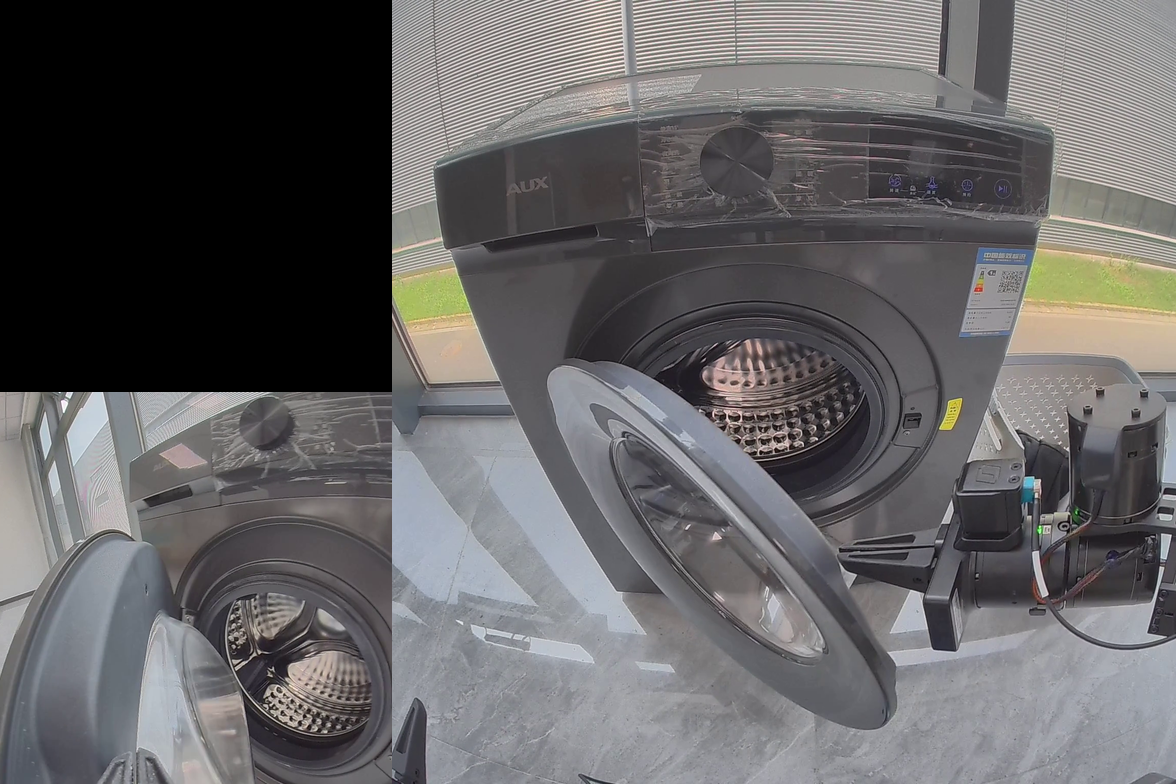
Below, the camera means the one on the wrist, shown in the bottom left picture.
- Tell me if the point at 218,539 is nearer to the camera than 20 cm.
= no
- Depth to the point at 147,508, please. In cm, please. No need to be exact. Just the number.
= 41
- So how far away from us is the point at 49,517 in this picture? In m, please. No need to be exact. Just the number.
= 3.21
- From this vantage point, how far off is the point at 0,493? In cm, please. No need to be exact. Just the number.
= 290
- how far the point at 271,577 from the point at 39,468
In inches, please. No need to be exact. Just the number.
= 170
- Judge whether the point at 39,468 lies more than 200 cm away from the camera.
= yes
